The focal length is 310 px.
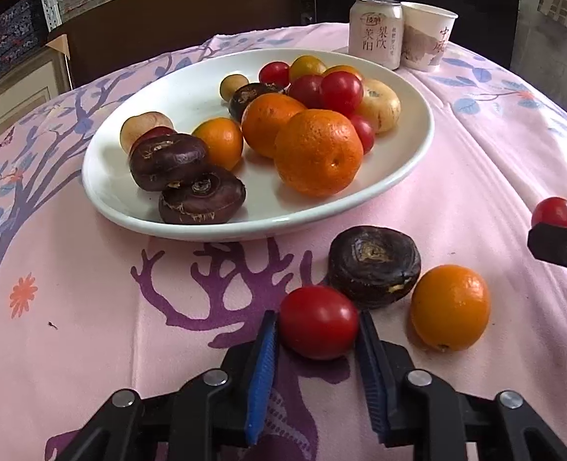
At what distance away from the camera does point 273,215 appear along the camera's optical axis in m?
0.17

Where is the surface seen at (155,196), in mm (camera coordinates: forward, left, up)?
(187, 83, 22)

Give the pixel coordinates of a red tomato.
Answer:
(318, 322)

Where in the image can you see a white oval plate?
[130,211]

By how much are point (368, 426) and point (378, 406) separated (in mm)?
43

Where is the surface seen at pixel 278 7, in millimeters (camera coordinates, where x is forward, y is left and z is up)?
(851, 41, 762)

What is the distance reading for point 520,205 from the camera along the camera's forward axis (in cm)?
16.8

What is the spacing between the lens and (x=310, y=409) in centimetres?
10.8

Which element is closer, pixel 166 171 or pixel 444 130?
pixel 166 171

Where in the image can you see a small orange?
(449, 306)

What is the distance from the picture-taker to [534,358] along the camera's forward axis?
10.3 cm

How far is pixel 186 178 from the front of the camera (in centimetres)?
14.1

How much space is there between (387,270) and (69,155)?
0.31 m

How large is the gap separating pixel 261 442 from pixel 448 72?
1.381ft

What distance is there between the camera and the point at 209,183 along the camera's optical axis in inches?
6.04

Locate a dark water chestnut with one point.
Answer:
(374, 262)

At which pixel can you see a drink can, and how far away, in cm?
[376, 31], 27.9 cm

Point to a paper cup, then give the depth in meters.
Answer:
(428, 35), 0.280 meters

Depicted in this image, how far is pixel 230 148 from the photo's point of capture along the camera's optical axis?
173 mm

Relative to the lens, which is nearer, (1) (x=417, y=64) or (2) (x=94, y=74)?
(1) (x=417, y=64)

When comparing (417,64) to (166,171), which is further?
(417,64)

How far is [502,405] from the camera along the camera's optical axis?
53 mm

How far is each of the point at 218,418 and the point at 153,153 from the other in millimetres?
119
